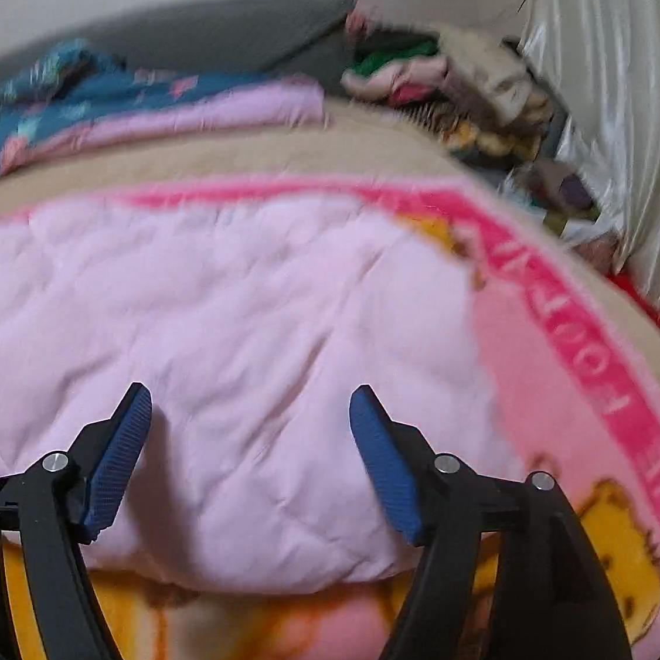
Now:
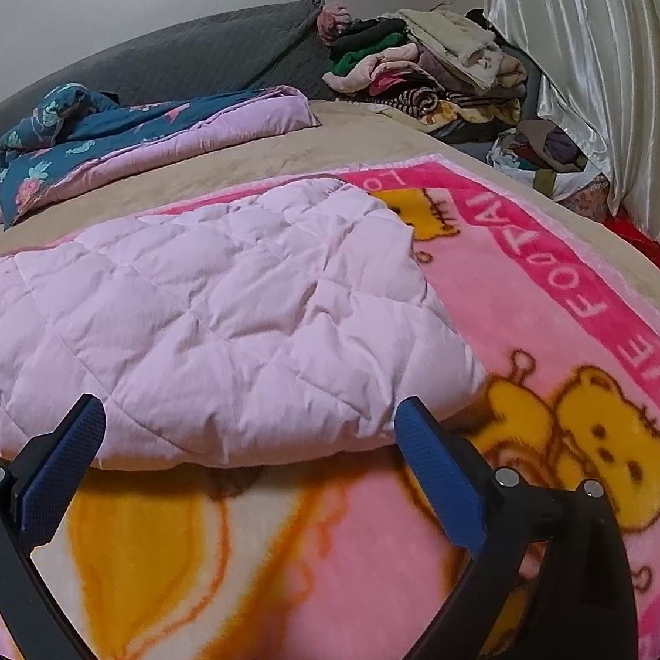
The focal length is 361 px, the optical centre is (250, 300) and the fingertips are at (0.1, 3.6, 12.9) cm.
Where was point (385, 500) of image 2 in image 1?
[360, 634]
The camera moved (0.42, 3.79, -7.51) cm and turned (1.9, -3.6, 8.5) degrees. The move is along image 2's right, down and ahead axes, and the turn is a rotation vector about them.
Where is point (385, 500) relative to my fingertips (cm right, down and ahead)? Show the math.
In image 1: (360, 634)
Lens distortion: too large to triangulate
Estimated depth ≈ 17.3 cm
Right of the camera ≈ 7.8 cm
Down from the camera ≈ 11.5 cm
From the fingertips = (right, down, depth) − fingertips = (7.8, 11.5, 17.3) − (0.1, 3.6, 12.9) = (7.7, 7.9, 4.4) cm
Would the fingertips close on that exact spot? no
